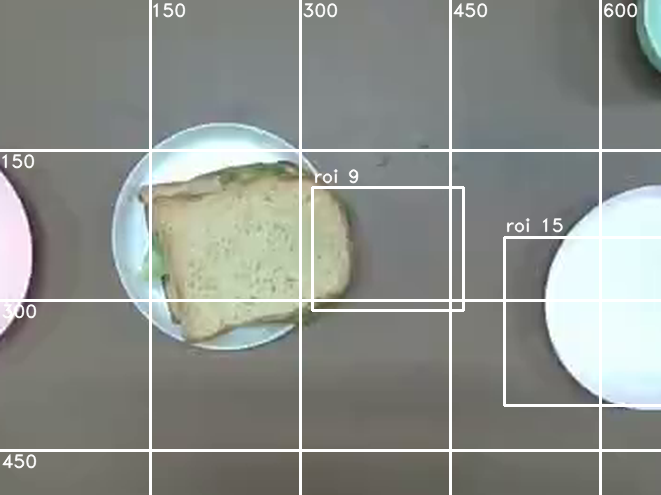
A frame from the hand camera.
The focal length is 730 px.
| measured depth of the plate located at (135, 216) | 601 millimeters |
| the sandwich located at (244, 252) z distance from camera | 555 millimeters |
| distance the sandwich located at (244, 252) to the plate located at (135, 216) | 111 millimeters |
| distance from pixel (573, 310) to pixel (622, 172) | 120 millimeters |
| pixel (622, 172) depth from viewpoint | 624 millimeters |
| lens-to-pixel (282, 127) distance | 616 millimeters |
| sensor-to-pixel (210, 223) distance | 554 millimeters |
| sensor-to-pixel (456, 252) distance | 621 millimeters |
